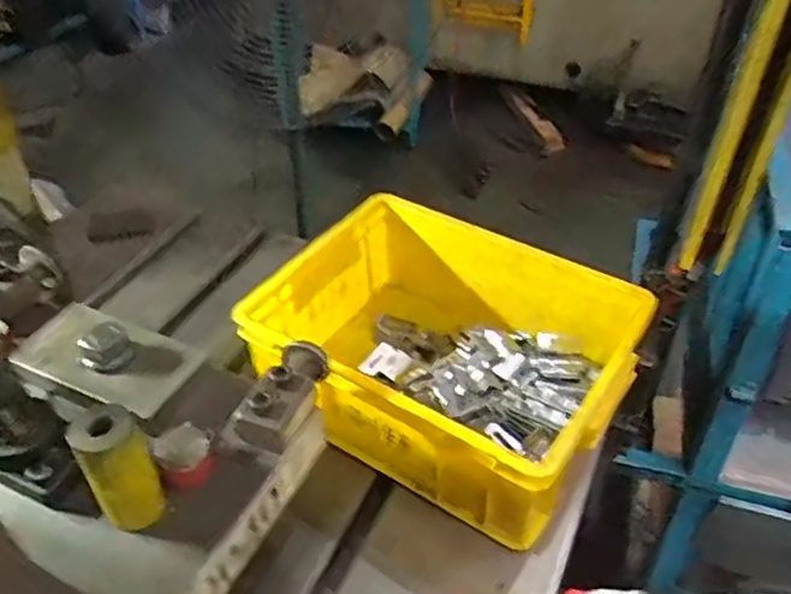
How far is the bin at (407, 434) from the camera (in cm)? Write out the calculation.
Edges: (291, 257), (600, 440)
True size ~ 37.0 cm
Apparent size = sqrt((600 - 291)**2 + (440 - 257)**2) = 359 px
Focal length ~ 700 px
Depth = focal length * true size / apparent size = 700 * 37.0 / 359 = 72.1 cm
